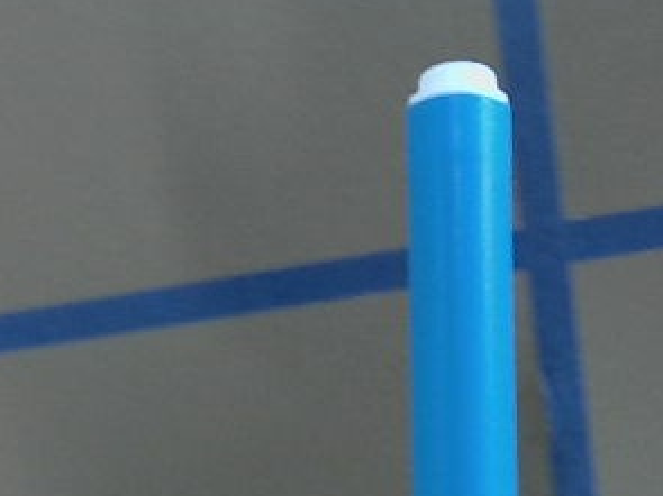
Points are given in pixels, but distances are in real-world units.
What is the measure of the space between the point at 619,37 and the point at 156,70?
113 millimetres

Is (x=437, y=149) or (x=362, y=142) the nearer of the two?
(x=437, y=149)

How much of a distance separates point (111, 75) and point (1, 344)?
0.075 metres

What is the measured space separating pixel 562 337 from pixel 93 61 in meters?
0.135

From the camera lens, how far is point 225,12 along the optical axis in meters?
0.259

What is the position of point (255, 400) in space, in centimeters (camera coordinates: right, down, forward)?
(-1.9, 3.8, 26.0)

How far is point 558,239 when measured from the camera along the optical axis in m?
0.246

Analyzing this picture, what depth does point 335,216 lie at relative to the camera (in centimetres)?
25.5

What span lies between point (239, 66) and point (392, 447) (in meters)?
0.101

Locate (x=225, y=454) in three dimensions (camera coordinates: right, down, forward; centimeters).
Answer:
(-2.6, 5.2, 26.1)

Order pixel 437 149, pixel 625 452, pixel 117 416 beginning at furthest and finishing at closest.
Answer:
1. pixel 117 416
2. pixel 625 452
3. pixel 437 149

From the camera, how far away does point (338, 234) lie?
0.837ft

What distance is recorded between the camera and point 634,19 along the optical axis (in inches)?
9.51

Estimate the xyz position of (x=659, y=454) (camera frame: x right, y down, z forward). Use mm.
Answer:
(78, 49, 243)

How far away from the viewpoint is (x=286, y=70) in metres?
0.256

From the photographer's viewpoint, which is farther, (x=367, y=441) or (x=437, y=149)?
(x=367, y=441)

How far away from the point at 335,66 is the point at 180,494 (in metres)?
0.114

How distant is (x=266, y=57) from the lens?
25.7 cm

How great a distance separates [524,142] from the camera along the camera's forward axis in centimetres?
24.7

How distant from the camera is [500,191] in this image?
133mm

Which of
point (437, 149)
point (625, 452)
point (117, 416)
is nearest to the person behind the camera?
point (437, 149)

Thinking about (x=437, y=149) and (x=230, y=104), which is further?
(x=230, y=104)
